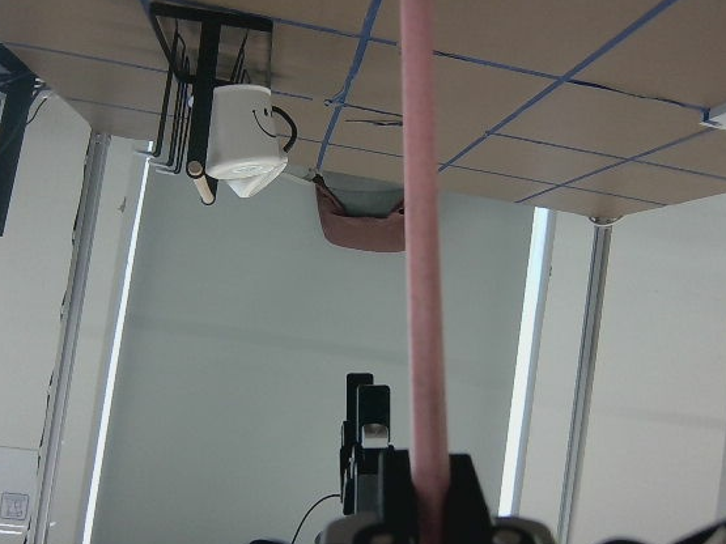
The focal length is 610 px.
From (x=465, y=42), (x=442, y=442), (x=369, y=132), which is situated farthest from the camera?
(x=369, y=132)

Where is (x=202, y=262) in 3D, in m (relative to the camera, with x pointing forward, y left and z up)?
(2.415, 0.636, 0.039)

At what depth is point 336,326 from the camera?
2472mm

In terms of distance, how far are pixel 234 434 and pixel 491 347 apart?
1.101m

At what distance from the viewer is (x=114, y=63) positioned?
86.8 centimetres

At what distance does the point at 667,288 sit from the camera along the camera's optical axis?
8.394 ft

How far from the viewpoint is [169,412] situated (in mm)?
2376

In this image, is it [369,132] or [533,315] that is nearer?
[369,132]

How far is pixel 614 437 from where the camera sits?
8.210 feet

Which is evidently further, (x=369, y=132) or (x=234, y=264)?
(x=234, y=264)

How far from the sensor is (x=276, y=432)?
7.953 ft

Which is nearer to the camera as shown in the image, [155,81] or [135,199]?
[155,81]

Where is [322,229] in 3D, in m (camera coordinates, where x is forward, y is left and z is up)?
(2.475, 0.165, 0.173)

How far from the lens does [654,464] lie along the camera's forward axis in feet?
8.269

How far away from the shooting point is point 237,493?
2.395m

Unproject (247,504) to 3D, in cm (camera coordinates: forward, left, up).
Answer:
(239.8, 45.5, -91.9)

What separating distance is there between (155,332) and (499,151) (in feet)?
5.785

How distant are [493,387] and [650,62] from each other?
2034 mm

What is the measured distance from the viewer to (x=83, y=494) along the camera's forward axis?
91.24 inches

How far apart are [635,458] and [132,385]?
6.750 feet

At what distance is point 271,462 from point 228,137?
1.986 metres

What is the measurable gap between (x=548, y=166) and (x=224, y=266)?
63.70 inches

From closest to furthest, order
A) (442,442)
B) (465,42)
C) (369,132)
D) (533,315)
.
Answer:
(442,442) < (465,42) < (369,132) < (533,315)
